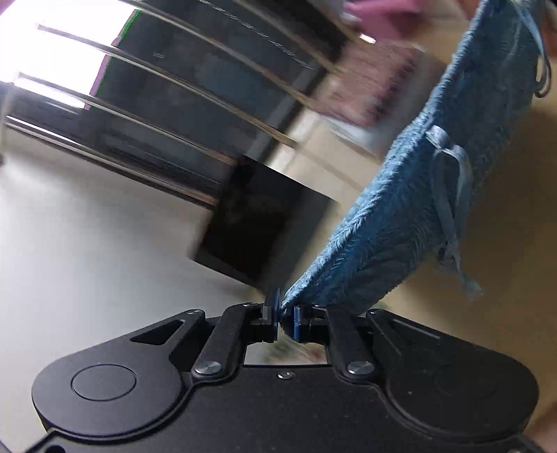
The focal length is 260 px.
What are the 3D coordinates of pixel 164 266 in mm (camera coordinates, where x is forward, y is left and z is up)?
(591, 301, -94)

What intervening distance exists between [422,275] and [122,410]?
0.395m

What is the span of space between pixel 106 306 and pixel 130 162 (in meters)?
0.420

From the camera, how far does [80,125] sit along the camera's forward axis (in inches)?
21.16

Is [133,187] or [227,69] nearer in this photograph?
[227,69]

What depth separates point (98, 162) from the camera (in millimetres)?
607

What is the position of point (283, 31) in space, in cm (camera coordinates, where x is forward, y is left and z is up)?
(53.9, 0.4, 51.8)

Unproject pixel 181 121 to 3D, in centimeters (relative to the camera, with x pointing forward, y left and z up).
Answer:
(62.3, 28.3, 29.0)

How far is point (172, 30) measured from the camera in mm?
457

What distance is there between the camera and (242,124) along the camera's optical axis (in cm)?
68.7

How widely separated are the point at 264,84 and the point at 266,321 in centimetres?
68.5

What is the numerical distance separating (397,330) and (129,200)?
821 millimetres

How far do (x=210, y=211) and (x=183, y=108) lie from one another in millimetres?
294

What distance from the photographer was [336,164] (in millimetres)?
578

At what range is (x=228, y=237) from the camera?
631 mm

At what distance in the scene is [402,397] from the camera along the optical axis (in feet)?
0.151

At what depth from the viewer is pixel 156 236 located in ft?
2.173

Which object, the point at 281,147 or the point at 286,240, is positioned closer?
the point at 286,240

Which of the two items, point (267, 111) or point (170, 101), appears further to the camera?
point (267, 111)

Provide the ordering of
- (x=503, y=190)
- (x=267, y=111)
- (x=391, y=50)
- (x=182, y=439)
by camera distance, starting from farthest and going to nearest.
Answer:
(x=267, y=111) > (x=391, y=50) > (x=503, y=190) > (x=182, y=439)

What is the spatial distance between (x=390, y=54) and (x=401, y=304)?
45.1cm

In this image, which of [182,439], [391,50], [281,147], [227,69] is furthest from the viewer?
[281,147]

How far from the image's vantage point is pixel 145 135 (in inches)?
24.73
